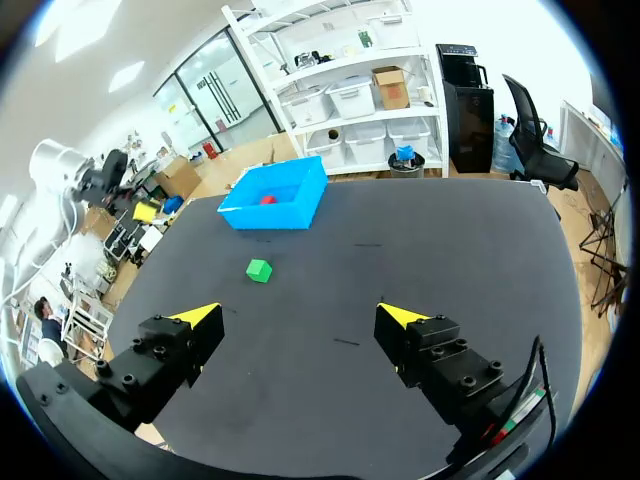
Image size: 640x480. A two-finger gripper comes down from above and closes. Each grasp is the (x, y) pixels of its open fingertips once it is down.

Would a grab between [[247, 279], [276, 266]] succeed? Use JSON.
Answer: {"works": true}

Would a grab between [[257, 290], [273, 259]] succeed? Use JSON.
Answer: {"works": true}

